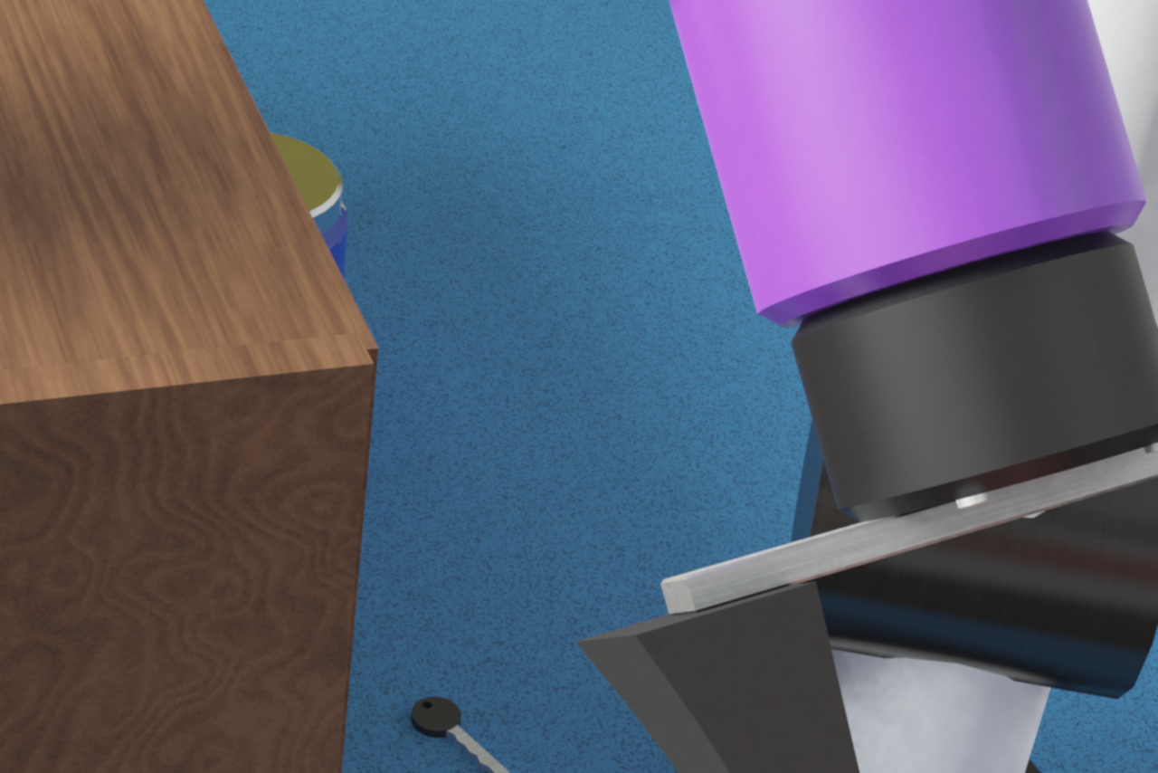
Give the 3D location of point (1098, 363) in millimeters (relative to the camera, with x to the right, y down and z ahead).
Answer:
(80, -4, 377)

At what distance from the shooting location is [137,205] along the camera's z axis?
0.67 m

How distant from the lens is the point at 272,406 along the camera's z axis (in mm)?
621

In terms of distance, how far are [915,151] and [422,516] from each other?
697 mm

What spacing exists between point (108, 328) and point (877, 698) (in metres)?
0.32

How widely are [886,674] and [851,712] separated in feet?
0.08

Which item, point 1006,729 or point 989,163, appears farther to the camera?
point 1006,729

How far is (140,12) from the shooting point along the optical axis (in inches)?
30.19

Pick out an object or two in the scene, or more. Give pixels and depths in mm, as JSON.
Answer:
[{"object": "key", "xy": [448, 724], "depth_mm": 943}]

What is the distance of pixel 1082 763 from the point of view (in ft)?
3.19

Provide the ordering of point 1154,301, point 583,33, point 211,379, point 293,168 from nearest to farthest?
point 211,379
point 1154,301
point 293,168
point 583,33

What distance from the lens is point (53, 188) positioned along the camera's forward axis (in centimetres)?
67.5

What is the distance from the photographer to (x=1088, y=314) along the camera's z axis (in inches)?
14.87

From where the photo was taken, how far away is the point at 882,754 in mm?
826

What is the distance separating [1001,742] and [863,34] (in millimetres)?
493

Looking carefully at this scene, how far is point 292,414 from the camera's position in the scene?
624mm

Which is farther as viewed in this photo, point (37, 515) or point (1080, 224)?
point (37, 515)

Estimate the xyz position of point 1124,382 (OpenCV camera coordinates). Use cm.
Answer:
(8.5, -0.1, 37.9)
